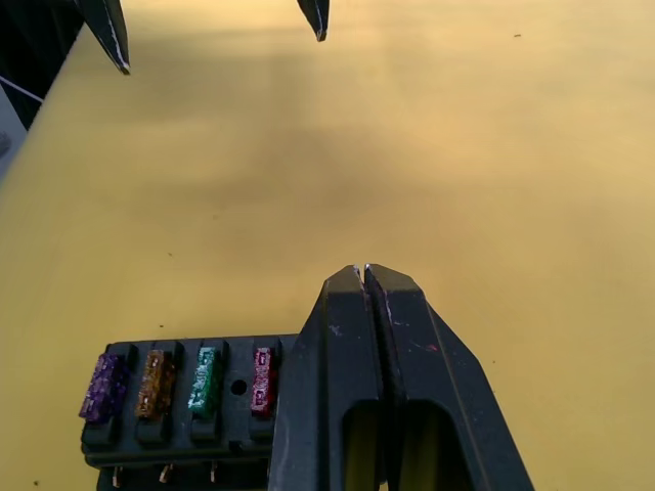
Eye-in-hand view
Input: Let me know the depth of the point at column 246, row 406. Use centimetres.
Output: 12.5
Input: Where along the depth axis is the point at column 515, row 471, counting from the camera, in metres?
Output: 0.054
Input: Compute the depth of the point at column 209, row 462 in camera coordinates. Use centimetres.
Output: 12.6
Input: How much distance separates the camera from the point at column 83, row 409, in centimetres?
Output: 11.7
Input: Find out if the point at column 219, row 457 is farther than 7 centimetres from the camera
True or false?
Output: True.
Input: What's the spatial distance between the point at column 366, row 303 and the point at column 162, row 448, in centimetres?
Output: 8.7
